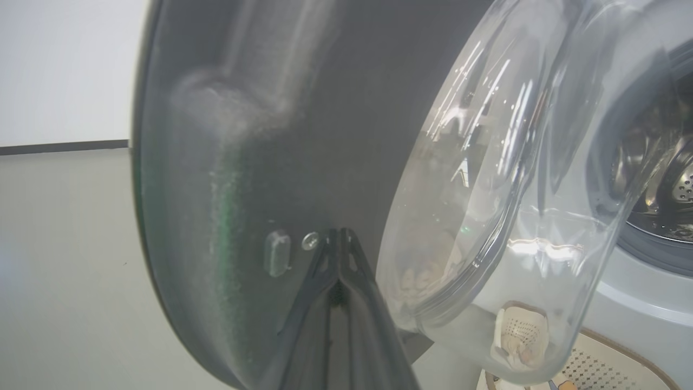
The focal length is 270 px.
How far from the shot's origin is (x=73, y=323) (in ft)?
1.550

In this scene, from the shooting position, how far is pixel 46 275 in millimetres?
509

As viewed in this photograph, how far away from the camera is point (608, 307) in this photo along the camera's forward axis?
43.1 centimetres

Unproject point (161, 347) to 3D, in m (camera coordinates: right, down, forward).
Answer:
(-0.347, 0.306, 0.498)

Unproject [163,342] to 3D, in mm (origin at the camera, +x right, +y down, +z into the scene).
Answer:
(-348, 301, 505)

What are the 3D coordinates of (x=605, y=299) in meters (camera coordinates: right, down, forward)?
(0.437, 0.190, 0.429)

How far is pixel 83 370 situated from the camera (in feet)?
1.408

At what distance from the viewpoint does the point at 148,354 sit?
483mm

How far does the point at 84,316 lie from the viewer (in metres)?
0.490

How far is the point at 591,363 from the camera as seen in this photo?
46.0 centimetres

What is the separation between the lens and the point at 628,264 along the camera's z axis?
0.400 m

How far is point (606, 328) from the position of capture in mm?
446
